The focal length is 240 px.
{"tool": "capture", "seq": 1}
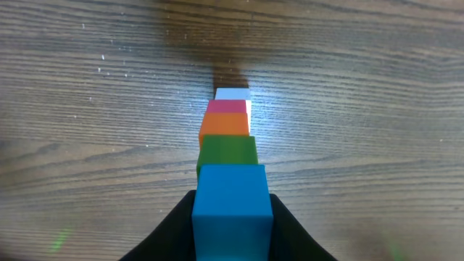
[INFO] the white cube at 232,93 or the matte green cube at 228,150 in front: the matte green cube
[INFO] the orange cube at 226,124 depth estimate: 4.9 in
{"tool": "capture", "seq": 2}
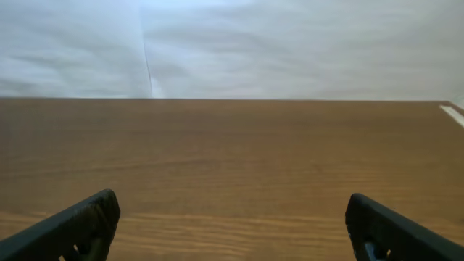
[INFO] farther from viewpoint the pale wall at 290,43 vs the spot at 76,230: the pale wall at 290,43
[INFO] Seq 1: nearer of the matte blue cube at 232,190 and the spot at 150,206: the matte blue cube at 232,190
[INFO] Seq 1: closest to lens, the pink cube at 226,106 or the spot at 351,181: the pink cube at 226,106
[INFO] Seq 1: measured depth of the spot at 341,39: 6.7 in
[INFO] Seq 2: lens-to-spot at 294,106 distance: 24.0 in
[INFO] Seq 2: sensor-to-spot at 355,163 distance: 16.6 in
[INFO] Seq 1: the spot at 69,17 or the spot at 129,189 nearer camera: the spot at 69,17
